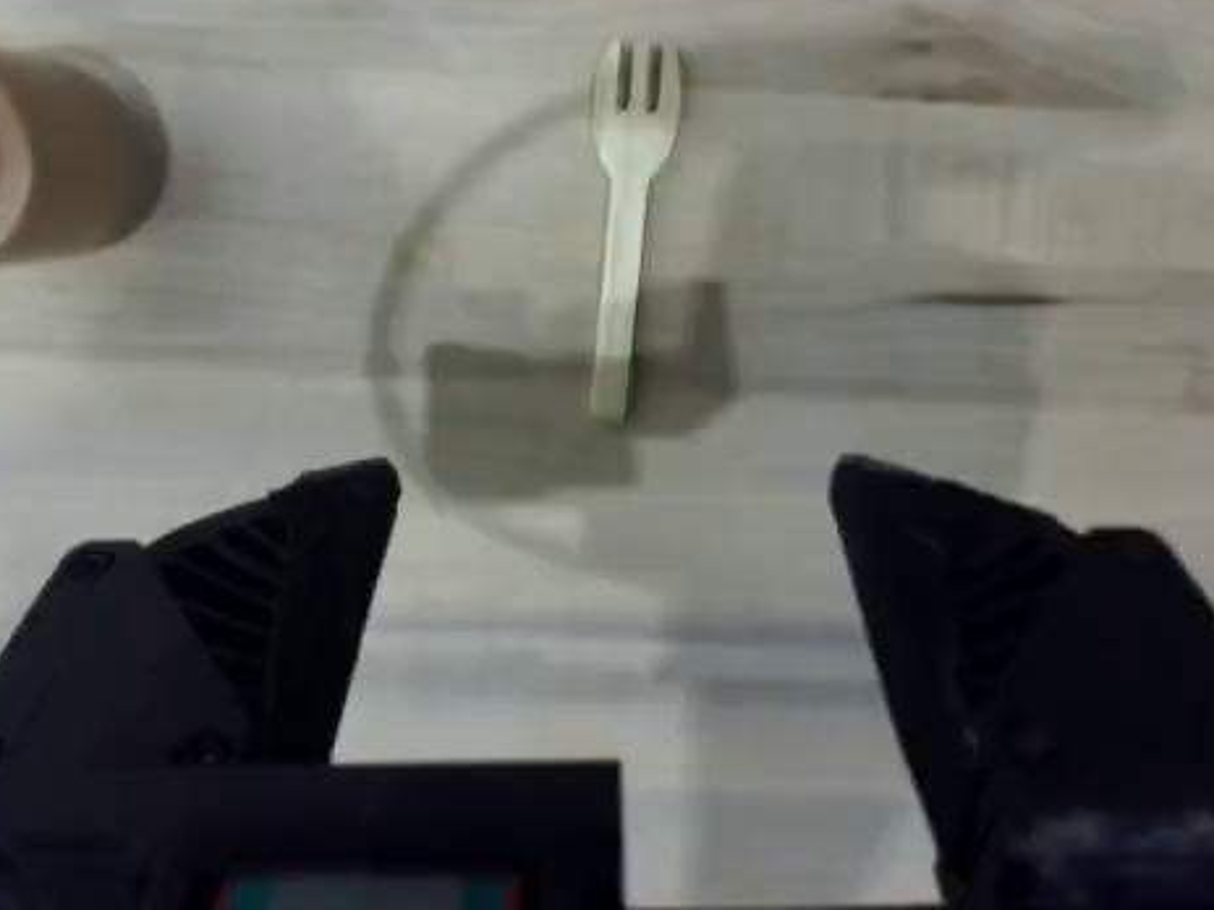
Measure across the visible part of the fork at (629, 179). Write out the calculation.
Physical span ≈ 11.3 cm
Edge pixels: (610, 420), (641, 42)
Apparent span = sqrt((641 - 610)^2 + (420 - 42)^2) = 379 px
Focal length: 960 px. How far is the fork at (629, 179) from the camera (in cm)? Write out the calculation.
Depth = focal length * physical span / apparent span = 960 * 11.3 / 379 = 28.6 cm
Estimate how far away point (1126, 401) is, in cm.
30.8
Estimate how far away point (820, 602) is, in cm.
32.5
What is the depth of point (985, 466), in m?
0.314
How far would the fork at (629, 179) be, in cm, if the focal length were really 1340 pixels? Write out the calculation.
Depth = focal length * physical span / apparent span = 1340 * 11.3 / 379 = 40.0 cm
